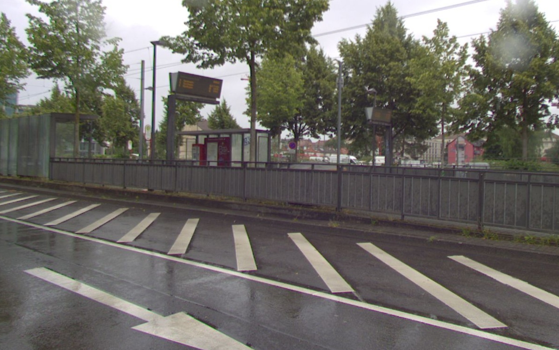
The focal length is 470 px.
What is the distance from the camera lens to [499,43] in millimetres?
27183

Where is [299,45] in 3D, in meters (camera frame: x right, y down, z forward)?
(0.49, -3.02, 11.12)

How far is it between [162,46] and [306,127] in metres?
27.9

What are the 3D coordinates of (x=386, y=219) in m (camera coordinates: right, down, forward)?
(1.98, 0.79, 8.62)

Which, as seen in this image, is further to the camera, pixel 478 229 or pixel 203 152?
pixel 203 152

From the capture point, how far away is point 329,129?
39.9m

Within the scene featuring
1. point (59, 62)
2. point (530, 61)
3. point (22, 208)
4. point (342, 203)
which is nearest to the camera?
point (342, 203)

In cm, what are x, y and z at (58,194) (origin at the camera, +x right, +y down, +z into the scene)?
(-772, 64, 1702)

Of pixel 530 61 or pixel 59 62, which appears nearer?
pixel 59 62

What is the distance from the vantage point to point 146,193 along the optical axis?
46.7ft

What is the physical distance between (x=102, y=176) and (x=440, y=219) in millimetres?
11999

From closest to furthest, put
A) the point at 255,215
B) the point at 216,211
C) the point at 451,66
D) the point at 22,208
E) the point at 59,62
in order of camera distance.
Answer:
1. the point at 255,215
2. the point at 216,211
3. the point at 22,208
4. the point at 59,62
5. the point at 451,66

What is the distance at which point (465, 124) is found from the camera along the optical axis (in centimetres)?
3095

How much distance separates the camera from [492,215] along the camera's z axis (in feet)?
23.8

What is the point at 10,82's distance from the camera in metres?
25.4

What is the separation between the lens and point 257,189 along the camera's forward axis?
11.0 meters

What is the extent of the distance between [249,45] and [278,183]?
3.38 meters

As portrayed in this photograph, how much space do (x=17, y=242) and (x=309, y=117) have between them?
3218 cm

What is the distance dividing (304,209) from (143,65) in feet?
101

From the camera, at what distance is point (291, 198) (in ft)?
33.8

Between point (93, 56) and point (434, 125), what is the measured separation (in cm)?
2456

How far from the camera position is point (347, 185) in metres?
9.24

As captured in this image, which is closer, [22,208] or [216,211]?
[216,211]
